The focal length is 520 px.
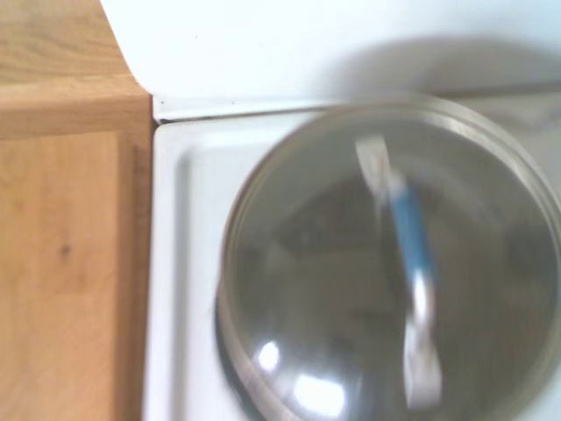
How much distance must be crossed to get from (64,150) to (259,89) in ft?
0.441

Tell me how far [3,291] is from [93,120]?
121 mm

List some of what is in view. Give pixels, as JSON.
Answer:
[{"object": "glass lid", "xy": [385, 263]}]

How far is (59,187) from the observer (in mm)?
339

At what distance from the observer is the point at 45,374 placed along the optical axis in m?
0.309

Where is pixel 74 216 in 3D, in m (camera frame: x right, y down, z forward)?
(-0.134, 0.002, 0.334)

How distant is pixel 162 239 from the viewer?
32.3cm

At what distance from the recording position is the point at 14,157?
1.130 feet

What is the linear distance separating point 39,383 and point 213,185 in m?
0.154

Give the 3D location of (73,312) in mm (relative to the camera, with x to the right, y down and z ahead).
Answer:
(-128, 59, 316)

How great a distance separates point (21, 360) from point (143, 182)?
128mm

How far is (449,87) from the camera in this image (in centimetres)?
32.0

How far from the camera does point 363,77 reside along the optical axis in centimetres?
31.3

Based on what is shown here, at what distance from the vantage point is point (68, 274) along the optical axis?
0.322 m

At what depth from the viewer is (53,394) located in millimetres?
306
